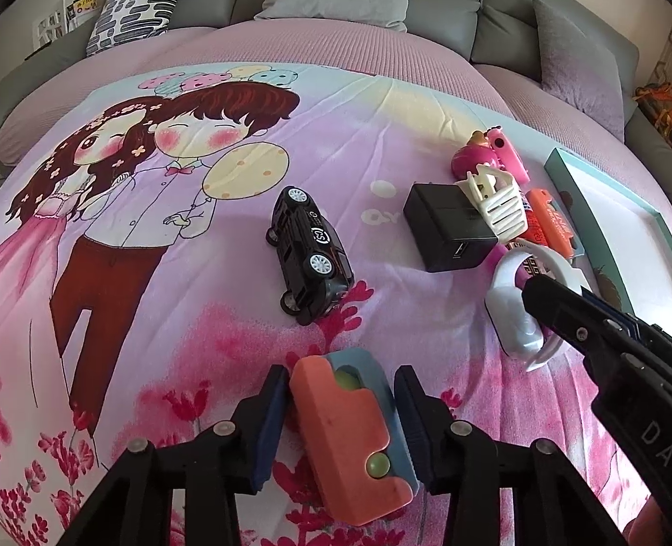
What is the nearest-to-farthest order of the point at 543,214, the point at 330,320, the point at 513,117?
the point at 330,320 → the point at 543,214 → the point at 513,117

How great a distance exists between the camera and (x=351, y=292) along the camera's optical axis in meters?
0.154

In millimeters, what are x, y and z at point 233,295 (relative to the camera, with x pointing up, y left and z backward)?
(-11, 53, -145)

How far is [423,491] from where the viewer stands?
0.101 m

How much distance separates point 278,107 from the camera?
24.6cm

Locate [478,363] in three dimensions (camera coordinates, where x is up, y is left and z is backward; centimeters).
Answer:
(-4.7, -7.6, -13.9)

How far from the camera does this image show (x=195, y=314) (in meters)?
0.136

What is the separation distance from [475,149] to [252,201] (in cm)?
17.0

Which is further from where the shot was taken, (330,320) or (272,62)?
(272,62)

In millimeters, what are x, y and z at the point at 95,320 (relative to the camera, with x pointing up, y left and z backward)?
(-23, 137, -125)

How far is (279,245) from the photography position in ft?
0.510

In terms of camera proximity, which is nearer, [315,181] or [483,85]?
[315,181]

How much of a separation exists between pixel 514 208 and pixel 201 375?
20.6cm

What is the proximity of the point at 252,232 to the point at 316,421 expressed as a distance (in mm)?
114

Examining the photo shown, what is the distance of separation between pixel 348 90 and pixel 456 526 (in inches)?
13.91

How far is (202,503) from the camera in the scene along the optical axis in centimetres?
4.4

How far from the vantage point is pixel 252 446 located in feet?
0.220

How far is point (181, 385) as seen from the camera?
0.116 meters

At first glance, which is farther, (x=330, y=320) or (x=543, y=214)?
(x=543, y=214)

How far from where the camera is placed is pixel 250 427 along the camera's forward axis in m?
0.075

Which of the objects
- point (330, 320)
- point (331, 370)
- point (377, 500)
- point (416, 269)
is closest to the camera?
point (377, 500)

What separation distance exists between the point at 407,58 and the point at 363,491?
1.923ft
